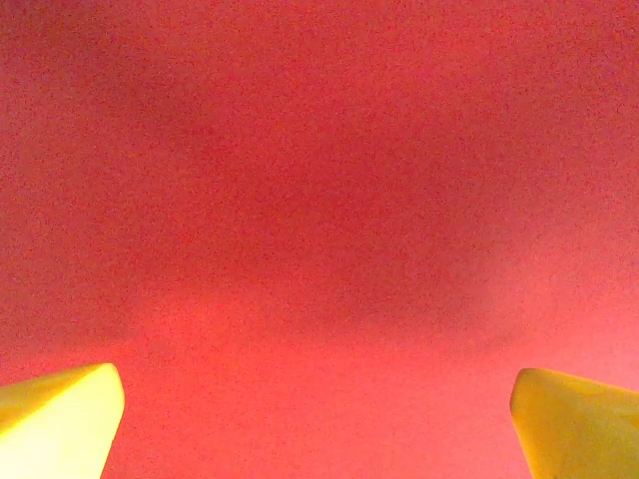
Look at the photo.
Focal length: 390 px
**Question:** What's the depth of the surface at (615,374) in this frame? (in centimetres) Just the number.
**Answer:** 10.8

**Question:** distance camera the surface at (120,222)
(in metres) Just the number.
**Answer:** 0.100

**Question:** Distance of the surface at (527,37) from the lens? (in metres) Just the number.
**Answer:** 0.085

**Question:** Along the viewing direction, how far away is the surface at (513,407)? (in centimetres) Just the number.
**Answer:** 9.4

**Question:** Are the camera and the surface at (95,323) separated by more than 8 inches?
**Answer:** No

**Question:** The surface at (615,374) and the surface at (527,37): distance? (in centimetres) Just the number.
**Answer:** 9.3

